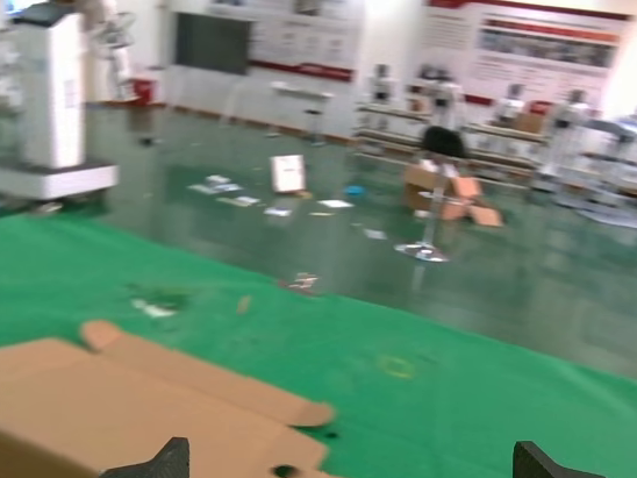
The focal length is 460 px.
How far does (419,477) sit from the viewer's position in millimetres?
409

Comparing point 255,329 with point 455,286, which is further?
point 455,286

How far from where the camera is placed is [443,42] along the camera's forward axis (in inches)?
184.84

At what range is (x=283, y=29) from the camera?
5.061 meters

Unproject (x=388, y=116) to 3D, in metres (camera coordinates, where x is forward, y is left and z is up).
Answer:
(4.875, -0.747, 1.294)

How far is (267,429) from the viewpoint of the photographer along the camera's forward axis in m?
0.427

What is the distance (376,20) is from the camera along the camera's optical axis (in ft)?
15.834

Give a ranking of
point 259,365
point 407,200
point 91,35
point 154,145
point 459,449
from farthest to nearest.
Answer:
point 154,145 > point 407,200 > point 91,35 > point 259,365 > point 459,449

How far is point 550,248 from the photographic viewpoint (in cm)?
364.1

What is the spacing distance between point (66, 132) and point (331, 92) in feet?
9.411

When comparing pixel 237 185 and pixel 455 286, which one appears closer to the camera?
pixel 455 286

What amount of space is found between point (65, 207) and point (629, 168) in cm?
482.0

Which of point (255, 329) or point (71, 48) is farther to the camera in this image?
point (71, 48)

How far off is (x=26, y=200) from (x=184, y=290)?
2.975 meters

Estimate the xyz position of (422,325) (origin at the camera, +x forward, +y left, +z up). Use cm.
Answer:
(69.9, -16.1, -13.3)

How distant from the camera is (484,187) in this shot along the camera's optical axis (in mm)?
4679

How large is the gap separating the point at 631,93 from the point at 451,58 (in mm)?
1741

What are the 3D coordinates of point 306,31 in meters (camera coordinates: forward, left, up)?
(5.001, 0.131, 2.239)

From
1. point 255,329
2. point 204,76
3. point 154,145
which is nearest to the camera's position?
point 255,329

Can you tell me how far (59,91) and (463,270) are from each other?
112.85 inches

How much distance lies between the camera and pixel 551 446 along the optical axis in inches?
18.67

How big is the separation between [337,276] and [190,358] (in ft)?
6.689

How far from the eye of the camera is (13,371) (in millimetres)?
409
